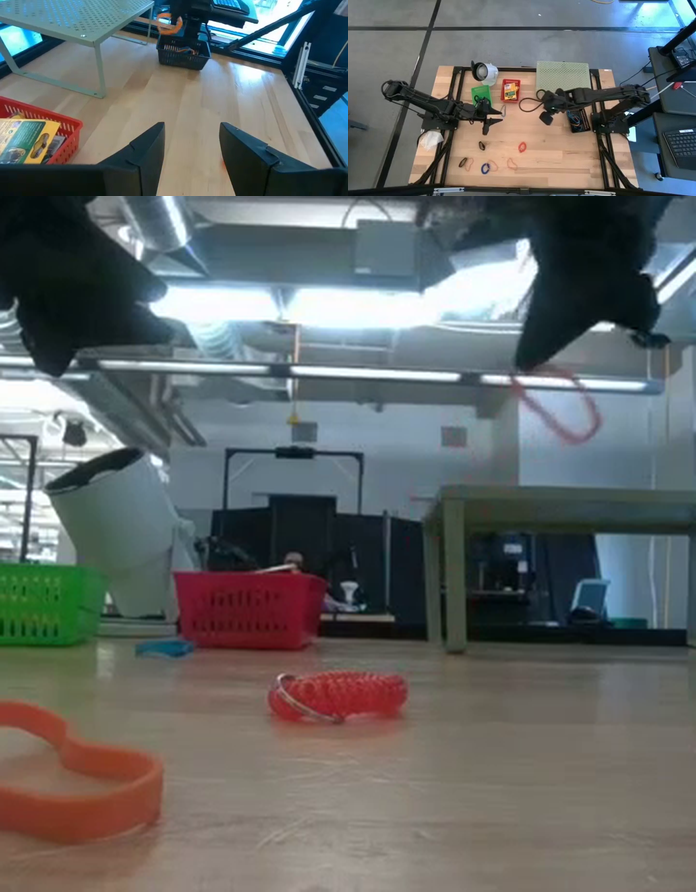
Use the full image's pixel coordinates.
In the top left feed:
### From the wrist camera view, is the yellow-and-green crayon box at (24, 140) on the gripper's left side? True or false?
True

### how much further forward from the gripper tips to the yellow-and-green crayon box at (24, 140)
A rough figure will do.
9 cm

